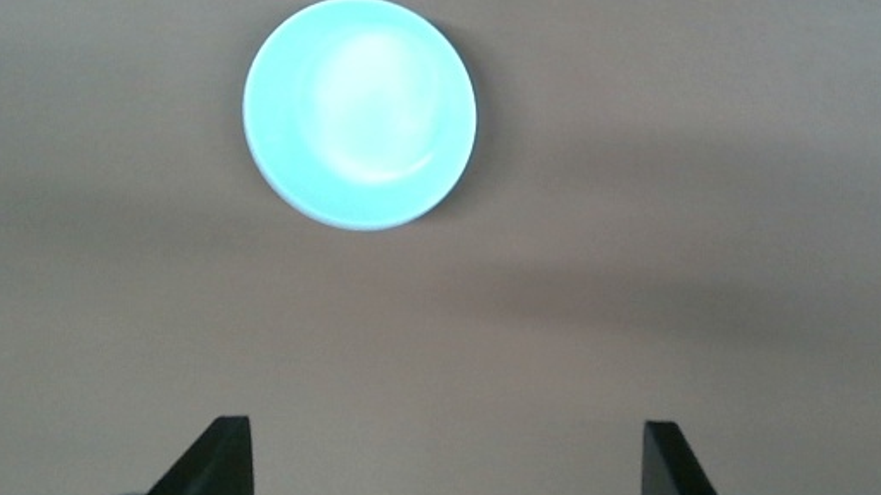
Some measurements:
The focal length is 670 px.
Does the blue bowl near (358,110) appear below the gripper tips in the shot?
no

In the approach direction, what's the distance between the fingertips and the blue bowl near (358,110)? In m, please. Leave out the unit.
0.224

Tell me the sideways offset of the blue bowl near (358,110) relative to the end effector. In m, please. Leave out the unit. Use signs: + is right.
-0.066

